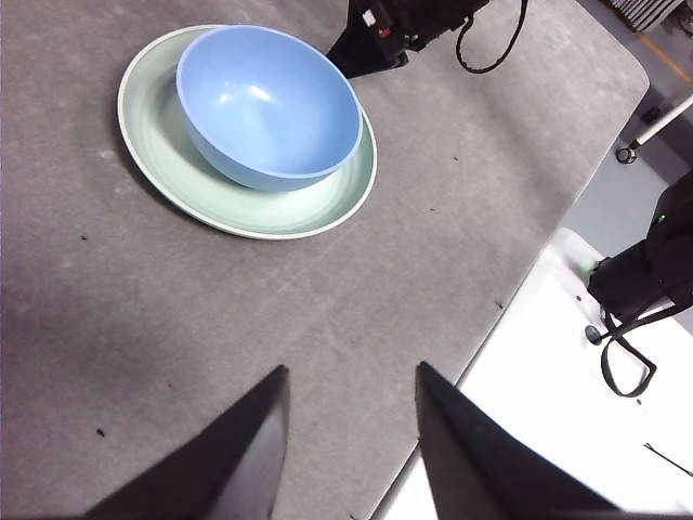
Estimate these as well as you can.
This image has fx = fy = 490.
How far from the camera would you say the blue bowl at <265, 103> is in cm? Round it. Spell it out.

Forty-two centimetres.

Looking at this photo, would you say the surface at <47, 258> is nearer to the camera than the green plate at <164, 163>?

Yes.

Depth of the surface at <347, 404> from the viewer in cm? Round it. Spell it out.

Thirty-four centimetres.

Give me the range from the camera to the surface at <593, 82>. Answer in cm. Round it. Spell it out.

Seventy centimetres.

How far does the green plate at <164, 163> sit from the blue bowl at <265, 103> in cm? Round it. Spell it out.

Eleven centimetres.

